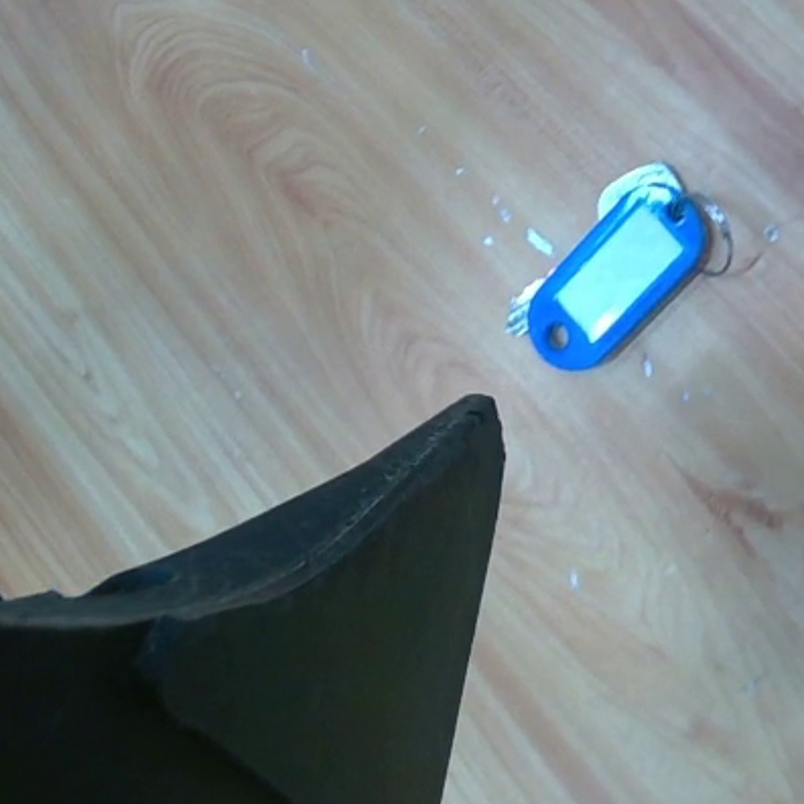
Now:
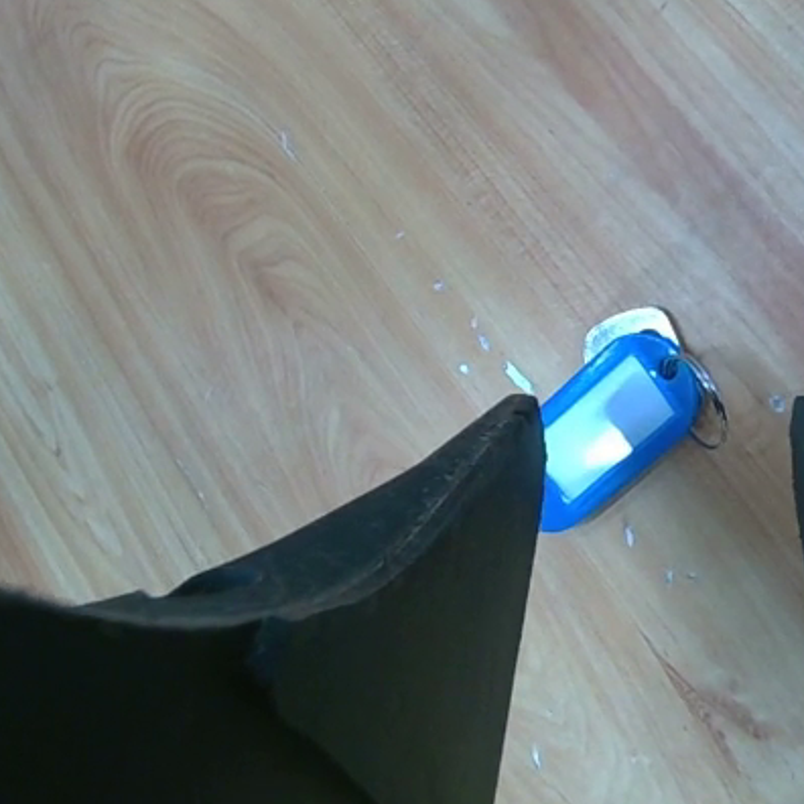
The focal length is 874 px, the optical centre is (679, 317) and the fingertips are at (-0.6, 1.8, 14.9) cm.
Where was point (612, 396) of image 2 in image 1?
[624, 246]
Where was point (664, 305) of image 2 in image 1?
[667, 160]
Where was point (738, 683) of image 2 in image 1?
[752, 481]
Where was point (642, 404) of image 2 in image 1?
[652, 249]
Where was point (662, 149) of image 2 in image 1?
[658, 28]
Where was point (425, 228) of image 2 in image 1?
[445, 121]
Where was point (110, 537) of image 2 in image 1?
[146, 449]
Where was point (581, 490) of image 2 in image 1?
[602, 332]
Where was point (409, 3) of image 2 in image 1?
out of view
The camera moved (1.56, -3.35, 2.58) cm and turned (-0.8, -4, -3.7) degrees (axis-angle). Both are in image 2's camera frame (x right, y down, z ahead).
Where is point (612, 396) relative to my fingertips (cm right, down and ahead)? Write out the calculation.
Match in image 1: (624, 246)
Lens distortion: small
With the camera's turn undone = (624, 246) rotated by (0.8, 4, 3.7) degrees = (690, 232)
Disparity in y = 232 − 396 = -164 px
Pixels from centre = 232 − 317 = -85 px
Depth = (focal length × move down − pixels from centre × move ahead) / disparity = (874 × (-3.35) − (-85) × 2.58) / (-164) = (-2927.9 − (-219.3)) / (-164) = -2708.6 / (-164) = 16.5 cm
Right of the camera = (x − centre x) × depth / focal length = (612 − 679) × 16.5 / 874 = -1.3 cm
Down from the camera = (y − centre y) × depth / focal length = (396 − 317) × 16.5 / 874 = 1.5 cm
From the fingertips = (right, down, depth) − fingertips = (-1.3, 1.5, 16.5) − (-0.6, 1.8, 14.9) = (-0.7, -0.3, 1.6) cm
Would closing now pinch that exact spot? maybe
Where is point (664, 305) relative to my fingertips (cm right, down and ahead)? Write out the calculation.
Match in image 1: (667, 160)
Lens distortion: small
With the camera's turn undone = (667, 160) rotated by (0.8, 4, 3.7) degrees = (739, 149)
Disparity in y = 149 − 305 = -156 px
Pixels from centre = 149 − 317 = -168 px
Depth = (focal length × move down − pixels from centre × move ahead) / disparity = (874 × (-3.35) − (-168) × 2.58) / (-156) = (-2927.9 − (-433.44)) / (-156) = -2494.46 / (-156) = 16.0 cm
Right of the camera = (x − centre x) × depth / focal length = (664 − 679) × 16.0 / 874 = -0.3 cm
Down from the camera = (y − centre y) × depth / focal length = (305 − 317) × 16.0 / 874 = -0.2 cm
From the fingertips = (right, down, depth) − fingertips = (-0.3, -0.2, 16.0) − (-0.6, 1.8, 14.9) = (0.3, -2.0, 1.1) cm
Would closing now pinch that exact spot? no
